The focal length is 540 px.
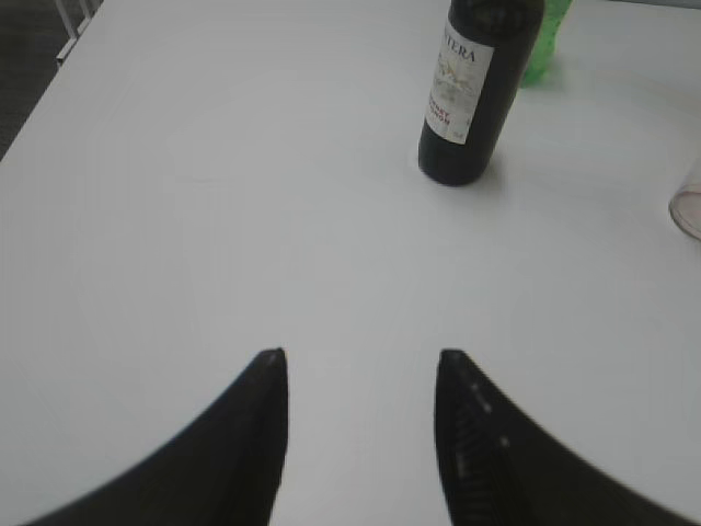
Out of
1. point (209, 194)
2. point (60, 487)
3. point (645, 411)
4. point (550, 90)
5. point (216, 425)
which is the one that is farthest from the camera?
point (550, 90)

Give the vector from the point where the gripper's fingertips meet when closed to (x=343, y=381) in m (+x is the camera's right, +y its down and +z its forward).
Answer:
(-0.007, 0.054, 0.215)

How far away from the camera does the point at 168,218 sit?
407 millimetres

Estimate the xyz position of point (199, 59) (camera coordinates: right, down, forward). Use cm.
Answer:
(-14.6, -17.9, 52.5)

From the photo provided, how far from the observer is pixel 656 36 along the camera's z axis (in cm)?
58.7

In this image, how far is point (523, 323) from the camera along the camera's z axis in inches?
14.39

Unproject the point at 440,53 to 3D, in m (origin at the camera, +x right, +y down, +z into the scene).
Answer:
(0.062, -0.132, 0.372)

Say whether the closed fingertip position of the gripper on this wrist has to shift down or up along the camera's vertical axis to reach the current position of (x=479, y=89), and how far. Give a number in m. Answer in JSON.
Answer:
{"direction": "up", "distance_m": 0.136}

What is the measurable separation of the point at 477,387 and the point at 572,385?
0.909ft

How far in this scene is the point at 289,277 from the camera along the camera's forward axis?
1.246 ft

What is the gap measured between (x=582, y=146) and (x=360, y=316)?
0.863 ft

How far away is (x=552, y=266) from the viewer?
39.5 centimetres

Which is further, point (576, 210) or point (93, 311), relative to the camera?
point (576, 210)

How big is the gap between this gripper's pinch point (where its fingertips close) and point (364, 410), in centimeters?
21.6

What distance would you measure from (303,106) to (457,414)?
1.405 feet

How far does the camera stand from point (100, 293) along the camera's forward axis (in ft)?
1.202

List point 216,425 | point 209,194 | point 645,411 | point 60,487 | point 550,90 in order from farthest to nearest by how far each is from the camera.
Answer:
point 550,90
point 209,194
point 645,411
point 60,487
point 216,425

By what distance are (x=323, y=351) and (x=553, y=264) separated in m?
0.182

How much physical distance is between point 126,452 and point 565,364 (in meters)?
0.271

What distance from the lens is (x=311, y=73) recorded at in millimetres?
521

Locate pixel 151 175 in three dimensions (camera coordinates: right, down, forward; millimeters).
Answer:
(-158, -55, 432)

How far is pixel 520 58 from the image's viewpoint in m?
0.349

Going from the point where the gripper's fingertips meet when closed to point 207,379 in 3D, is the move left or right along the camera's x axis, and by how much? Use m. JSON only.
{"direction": "left", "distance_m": 0.090}

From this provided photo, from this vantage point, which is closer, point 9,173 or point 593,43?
point 9,173

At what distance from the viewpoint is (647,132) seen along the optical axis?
49.2 cm

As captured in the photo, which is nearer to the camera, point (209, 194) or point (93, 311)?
point (93, 311)

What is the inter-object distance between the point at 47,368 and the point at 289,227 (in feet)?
0.595
